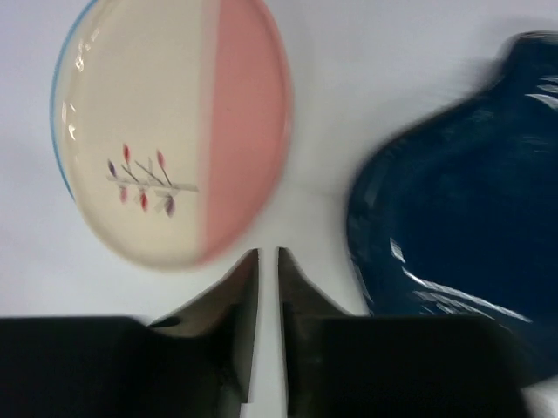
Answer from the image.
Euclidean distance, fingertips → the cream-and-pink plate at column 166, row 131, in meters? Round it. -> 0.16 m.
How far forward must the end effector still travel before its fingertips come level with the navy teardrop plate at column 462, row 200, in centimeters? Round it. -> 4 cm.
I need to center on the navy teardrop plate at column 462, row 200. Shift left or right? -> Right.
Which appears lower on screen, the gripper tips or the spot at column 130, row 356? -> The spot at column 130, row 356.
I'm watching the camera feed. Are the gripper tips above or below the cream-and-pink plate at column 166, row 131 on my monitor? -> Below.
